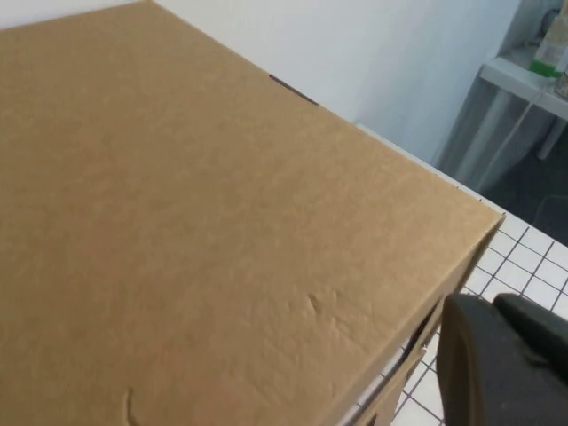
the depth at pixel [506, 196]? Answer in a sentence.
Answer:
From the lens, pixel [506, 196] is about 89.0in away.
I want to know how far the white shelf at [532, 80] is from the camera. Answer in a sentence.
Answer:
Measured from the camera, the white shelf at [532, 80] is 46.2in away.
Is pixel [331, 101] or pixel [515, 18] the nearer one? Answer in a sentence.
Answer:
Pixel [331, 101] and pixel [515, 18] differ in depth, and the closer of them is pixel [331, 101].
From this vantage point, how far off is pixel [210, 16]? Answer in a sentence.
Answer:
The range from the camera to pixel [210, 16] is 20.2in.
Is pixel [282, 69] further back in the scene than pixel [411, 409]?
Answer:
yes
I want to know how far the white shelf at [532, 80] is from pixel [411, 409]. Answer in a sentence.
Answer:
In the real scene, the white shelf at [532, 80] and pixel [411, 409] are separated by 35.1in, point to point.
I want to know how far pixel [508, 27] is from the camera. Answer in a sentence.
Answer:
Pixel [508, 27] sits 45.4in from the camera.
